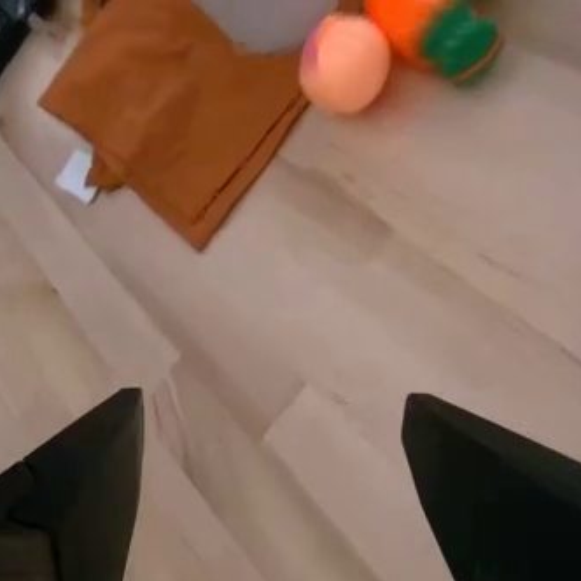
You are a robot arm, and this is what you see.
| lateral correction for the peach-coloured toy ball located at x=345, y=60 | Right. |
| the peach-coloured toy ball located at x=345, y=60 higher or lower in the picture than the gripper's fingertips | Higher. |
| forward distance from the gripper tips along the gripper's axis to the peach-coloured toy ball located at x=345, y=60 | 0.237 metres. |
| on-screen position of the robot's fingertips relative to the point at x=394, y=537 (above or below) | Above. |
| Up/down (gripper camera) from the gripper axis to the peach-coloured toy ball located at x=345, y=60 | Up. |
